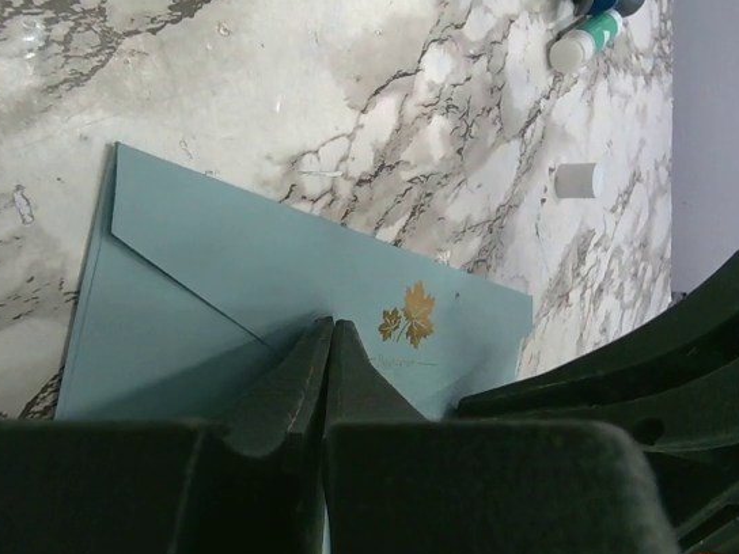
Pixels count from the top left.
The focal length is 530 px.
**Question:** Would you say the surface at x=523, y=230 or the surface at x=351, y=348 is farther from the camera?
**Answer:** The surface at x=523, y=230

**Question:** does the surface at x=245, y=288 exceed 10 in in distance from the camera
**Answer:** No

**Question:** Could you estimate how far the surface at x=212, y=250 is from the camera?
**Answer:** 4.8 in

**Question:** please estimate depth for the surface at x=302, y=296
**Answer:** 5.7 in

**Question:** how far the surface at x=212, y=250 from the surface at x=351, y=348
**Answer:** 1.5 in

